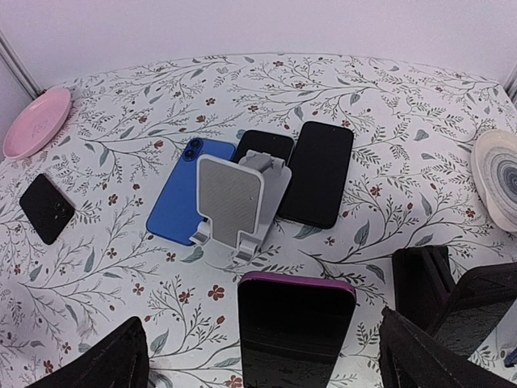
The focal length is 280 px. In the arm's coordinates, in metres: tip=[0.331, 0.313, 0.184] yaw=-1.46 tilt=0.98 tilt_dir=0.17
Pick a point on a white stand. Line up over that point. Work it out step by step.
White stand: at (239, 196)
Going straight down, the gripper lands at: (274, 337)
Offset right in the image ≈ -0.027 m
Offset up in the image ≈ 0.116 m
Image right, in the arm's axes = (cos(yaw), sin(yaw)) = (cos(-1.46), sin(-1.46)) = (0.111, -0.994)
Image up, in the arm's axes = (-sin(yaw), cos(yaw)) = (0.994, 0.111)
Move = offset right * image right + offset up * image up = -0.027 * (0.111, -0.994) + 0.116 * (0.994, 0.111) = (0.112, 0.040) m
Target = tip + move = (0.331, 0.313) + (0.112, 0.040) = (0.443, 0.353) m
Distance to move = sqrt(0.112^2 + 0.040^2) = 0.119 m
Lined up to begin with (within 0.02 m)? 0.119 >= 0.02, so no
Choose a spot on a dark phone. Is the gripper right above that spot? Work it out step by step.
Dark phone: at (320, 159)
Going straight down, the gripper lands at: (274, 337)
Offset right in the image ≈ 0.060 m
Offset up in the image ≈ 0.203 m
Image right, in the arm's axes = (cos(yaw), sin(yaw)) = (cos(-1.46), sin(-1.46)) = (0.111, -0.994)
Image up, in the arm's axes = (-sin(yaw), cos(yaw)) = (0.994, 0.111)
Move = offset right * image right + offset up * image up = 0.060 * (0.111, -0.994) + 0.203 * (0.994, 0.111) = (0.208, -0.037) m
Target = tip + move = (0.331, 0.313) + (0.208, -0.037) = (0.539, 0.276) m
Distance to move = sqrt(0.208^2 + (-0.037)^2) = 0.211 m
Lined up (within 0.02 m)? 0.211 >= 0.02, so no
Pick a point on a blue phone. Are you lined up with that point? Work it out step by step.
Blue phone: at (174, 218)
Going straight down, the gripper lands at: (274, 337)
Offset right in the image ≈ -0.117 m
Offset up in the image ≈ 0.134 m
Image right, in the arm's axes = (cos(yaw), sin(yaw)) = (cos(-1.46), sin(-1.46)) = (0.111, -0.994)
Image up, in the arm's axes = (-sin(yaw), cos(yaw)) = (0.994, 0.111)
Move = offset right * image right + offset up * image up = -0.117 * (0.111, -0.994) + 0.134 * (0.994, 0.111) = (0.120, 0.131) m
Target = tip + move = (0.331, 0.313) + (0.120, 0.131) = (0.451, 0.444) m
Distance to move = sqrt(0.120^2 + 0.131^2) = 0.178 m
Lined up (within 0.02 m)? 0.178 >= 0.02, so no
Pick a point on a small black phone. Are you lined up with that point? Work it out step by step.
Small black phone: at (47, 209)
Going straight down, the gripper lands at: (274, 337)
Offset right in the image ≈ -0.348 m
Offset up in the image ≈ 0.153 m
Image right, in the arm's axes = (cos(yaw), sin(yaw)) = (cos(-1.46), sin(-1.46)) = (0.111, -0.994)
Image up, in the arm's axes = (-sin(yaw), cos(yaw)) = (0.994, 0.111)
Move = offset right * image right + offset up * image up = -0.348 * (0.111, -0.994) + 0.153 * (0.994, 0.111) = (0.113, 0.363) m
Target = tip + move = (0.331, 0.313) + (0.113, 0.363) = (0.444, 0.676) m
Distance to move = sqrt(0.113^2 + 0.363^2) = 0.380 m
Lined up (within 0.02 m)? 0.380 >= 0.02, so no
